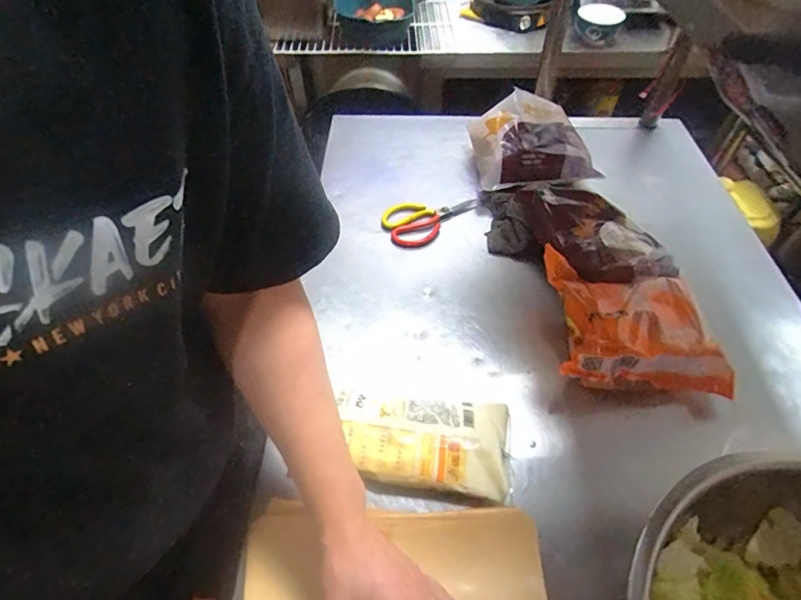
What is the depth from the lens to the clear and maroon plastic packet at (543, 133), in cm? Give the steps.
Opposite edges: (478, 175), (604, 176)
Actual span across the view ≈ 24.1 cm
Span in pixels = √((604 - 478)² + (176 - 175)²) = 126 px
Focal length ≈ 460 px
Depth = focal length × actual span / span in pixels = 460 × 24.1 / 126 = 88.0 cm
